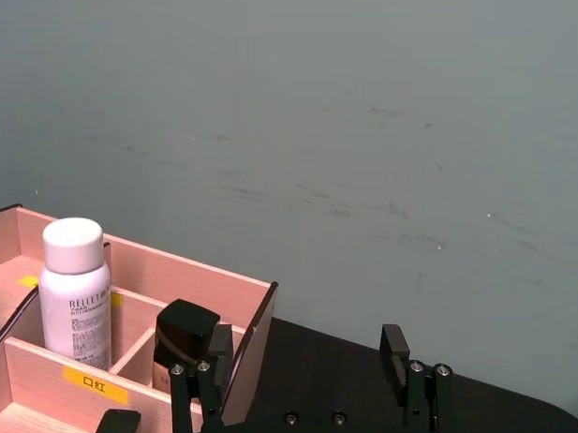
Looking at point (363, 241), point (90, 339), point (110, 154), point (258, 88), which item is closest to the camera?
point (90, 339)

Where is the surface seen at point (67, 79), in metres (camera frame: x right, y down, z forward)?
(-0.276, -0.172, 0.459)

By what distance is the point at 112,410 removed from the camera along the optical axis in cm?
20.8

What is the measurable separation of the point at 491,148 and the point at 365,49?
0.160m

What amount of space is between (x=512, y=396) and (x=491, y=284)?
132mm

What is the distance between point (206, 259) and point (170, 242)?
0.056 meters

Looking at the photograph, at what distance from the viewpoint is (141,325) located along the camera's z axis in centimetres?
30.1

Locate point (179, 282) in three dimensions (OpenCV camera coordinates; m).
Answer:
(-0.103, 0.062, 0.345)

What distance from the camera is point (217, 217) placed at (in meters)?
0.477

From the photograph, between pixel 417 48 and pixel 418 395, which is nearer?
pixel 418 395

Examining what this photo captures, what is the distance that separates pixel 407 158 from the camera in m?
0.391

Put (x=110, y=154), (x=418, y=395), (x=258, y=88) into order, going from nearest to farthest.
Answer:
(x=418, y=395) < (x=258, y=88) < (x=110, y=154)

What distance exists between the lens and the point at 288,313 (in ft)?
1.645

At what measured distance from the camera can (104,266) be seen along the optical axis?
0.883ft

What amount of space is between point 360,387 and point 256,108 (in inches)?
13.10

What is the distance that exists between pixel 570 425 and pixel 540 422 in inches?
1.28

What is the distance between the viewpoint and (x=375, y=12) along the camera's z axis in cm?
35.3

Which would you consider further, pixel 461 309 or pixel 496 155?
pixel 461 309

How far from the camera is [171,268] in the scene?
1.120 feet

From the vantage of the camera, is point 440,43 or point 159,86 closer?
point 440,43

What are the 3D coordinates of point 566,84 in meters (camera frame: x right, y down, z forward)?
(0.253, -0.120, 0.334)

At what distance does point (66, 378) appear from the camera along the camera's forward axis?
25.4cm

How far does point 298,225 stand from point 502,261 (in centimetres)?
23.2
